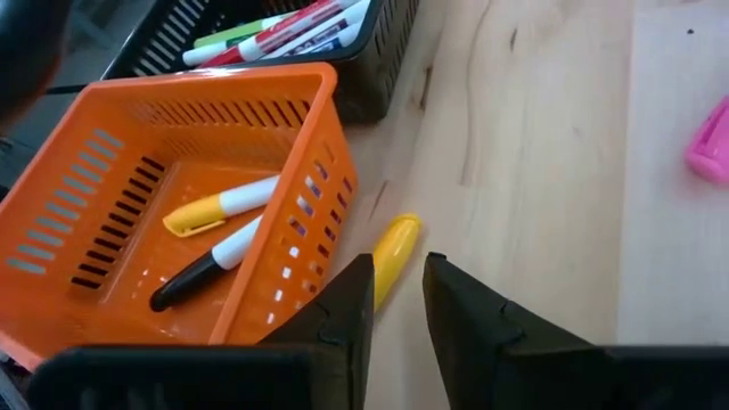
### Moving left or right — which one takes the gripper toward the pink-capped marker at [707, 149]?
right

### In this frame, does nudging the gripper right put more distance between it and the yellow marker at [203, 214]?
yes

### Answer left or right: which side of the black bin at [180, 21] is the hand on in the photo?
right

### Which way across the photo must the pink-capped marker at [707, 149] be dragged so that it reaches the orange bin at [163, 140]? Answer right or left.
left

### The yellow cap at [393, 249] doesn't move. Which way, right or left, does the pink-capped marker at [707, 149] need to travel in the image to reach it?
left

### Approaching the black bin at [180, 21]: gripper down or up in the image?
up

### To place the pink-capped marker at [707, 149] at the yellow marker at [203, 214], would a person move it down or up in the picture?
down

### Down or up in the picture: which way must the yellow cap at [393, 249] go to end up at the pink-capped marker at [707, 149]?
up

